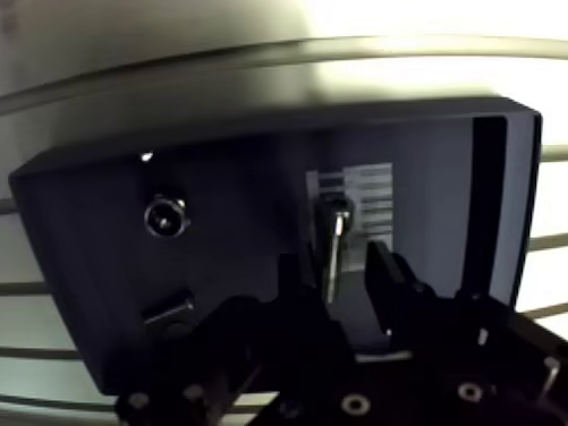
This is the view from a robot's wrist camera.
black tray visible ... Yes.
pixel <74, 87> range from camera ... 16.8 centimeters.
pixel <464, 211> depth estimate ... 18.5 centimeters.
